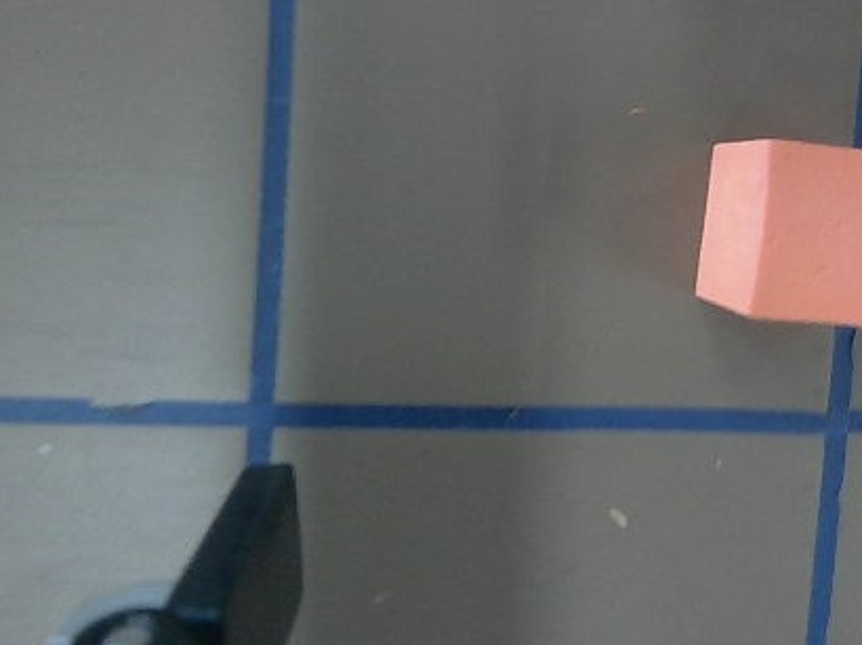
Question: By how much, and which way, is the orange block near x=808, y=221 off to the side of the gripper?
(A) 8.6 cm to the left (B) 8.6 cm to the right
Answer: B

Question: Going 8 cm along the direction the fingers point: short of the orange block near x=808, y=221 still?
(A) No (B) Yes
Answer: B

